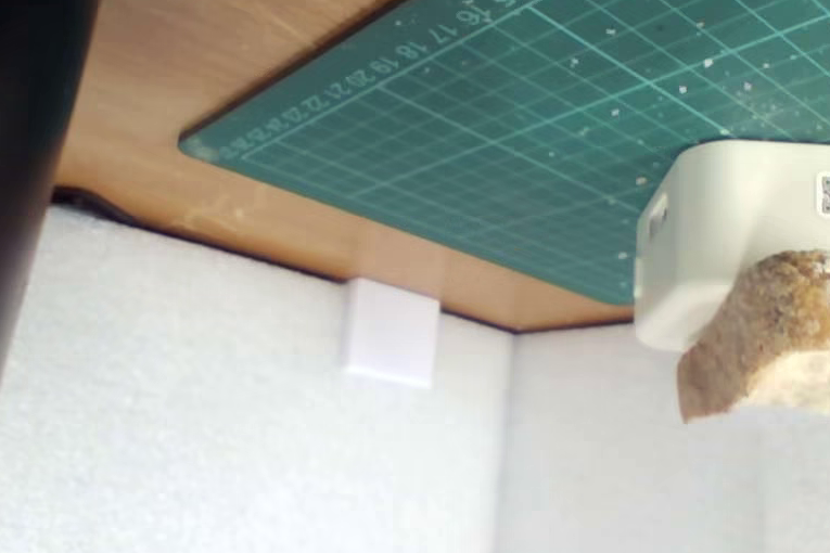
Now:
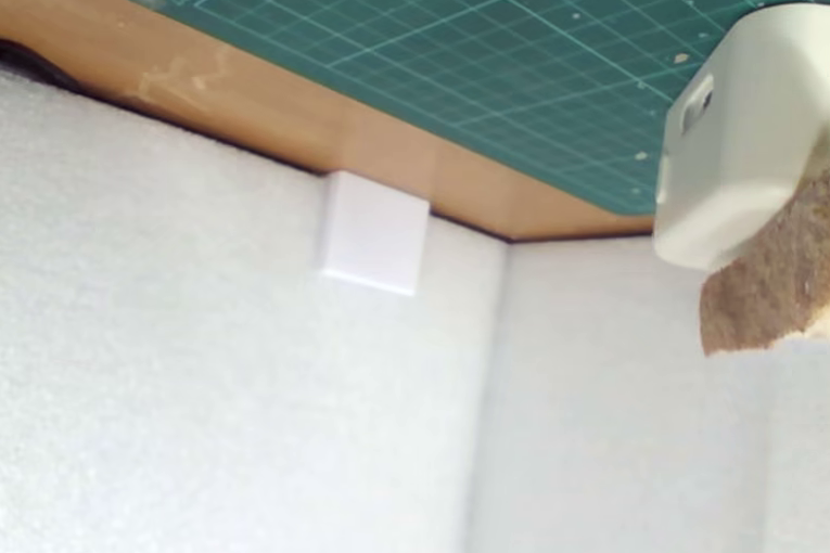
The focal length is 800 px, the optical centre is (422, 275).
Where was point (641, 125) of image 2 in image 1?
[618, 231]
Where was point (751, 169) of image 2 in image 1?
[699, 269]
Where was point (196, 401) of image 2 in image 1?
[238, 494]
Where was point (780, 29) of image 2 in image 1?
[714, 158]
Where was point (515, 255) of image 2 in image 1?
[521, 344]
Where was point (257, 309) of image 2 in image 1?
[289, 406]
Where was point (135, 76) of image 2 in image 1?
[183, 210]
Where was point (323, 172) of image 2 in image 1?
[344, 280]
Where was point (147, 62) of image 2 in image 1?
[195, 199]
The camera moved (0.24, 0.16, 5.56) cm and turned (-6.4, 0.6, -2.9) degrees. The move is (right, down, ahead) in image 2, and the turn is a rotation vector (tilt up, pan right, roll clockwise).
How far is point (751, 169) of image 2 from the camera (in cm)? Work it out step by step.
Same point in image 1: (699, 269)
Lens distortion: small
Without the rotation = (699, 269) rotated by (6.4, -0.6, 2.9) degrees = (694, 193)
Shift in x = 694 − 751 = -57 px
Pixels from centre = 694 − 422 = 272 px
Depth = (focal length × move right − pixels from centre × move ahead) ÷ shift = (800 × 0.24 − 272 × 5.56) ÷ (-57) = (192 − 1512.32) ÷ (-57) = -1320.32 ÷ (-57) = 23.2 cm
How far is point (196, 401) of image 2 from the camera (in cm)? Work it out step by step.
Same point in image 1: (238, 494)
Lens distortion: small
Without the rotation = (238, 494) rotated by (6.4, -0.6, 2.9) degrees = (225, 391)
Shift in x = 225 − 196 = 29 px
Pixels from centre = 225 − 422 = -197 px
Depth = (focal length × move right − pixels from centre × move ahead) ÷ shift = (800 × 0.24 − (-197) × 5.56) ÷ 29 = (192 − (-1095.32)) ÷ 29 = 1287.32 ÷ 29 = 44.4 cm
